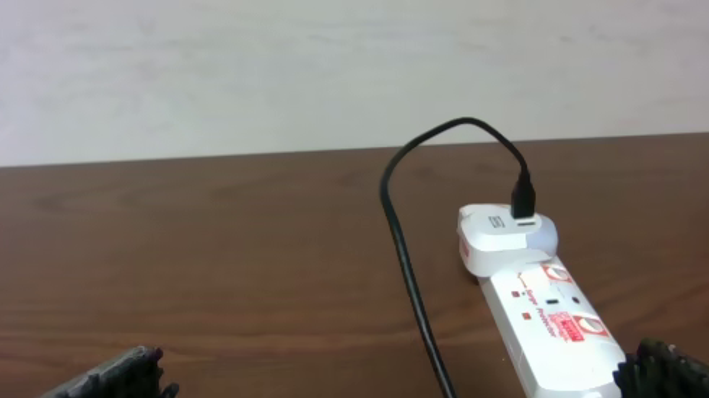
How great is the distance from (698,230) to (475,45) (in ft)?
1.008

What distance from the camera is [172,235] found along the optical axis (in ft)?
1.516

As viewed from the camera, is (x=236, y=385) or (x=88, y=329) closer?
(x=236, y=385)

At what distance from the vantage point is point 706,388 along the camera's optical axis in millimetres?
69

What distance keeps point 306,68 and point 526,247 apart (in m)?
0.345

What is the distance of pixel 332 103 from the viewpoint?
0.580 meters

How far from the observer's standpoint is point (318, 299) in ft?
1.195

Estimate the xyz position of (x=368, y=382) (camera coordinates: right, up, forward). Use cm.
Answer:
(0.9, -11.6, 29.0)

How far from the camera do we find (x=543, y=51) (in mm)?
557

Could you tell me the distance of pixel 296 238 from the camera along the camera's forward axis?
44.2 cm

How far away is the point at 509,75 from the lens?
0.570m

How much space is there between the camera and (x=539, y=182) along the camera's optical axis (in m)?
0.515

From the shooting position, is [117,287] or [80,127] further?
[80,127]

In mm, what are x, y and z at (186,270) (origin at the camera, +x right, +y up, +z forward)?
(-143, -62, 410)

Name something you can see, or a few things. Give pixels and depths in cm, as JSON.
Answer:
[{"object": "white adapter", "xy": [504, 237], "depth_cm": 33.3}]

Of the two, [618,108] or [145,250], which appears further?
[618,108]

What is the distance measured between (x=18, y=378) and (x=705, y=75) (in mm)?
775

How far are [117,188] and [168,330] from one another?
0.886ft
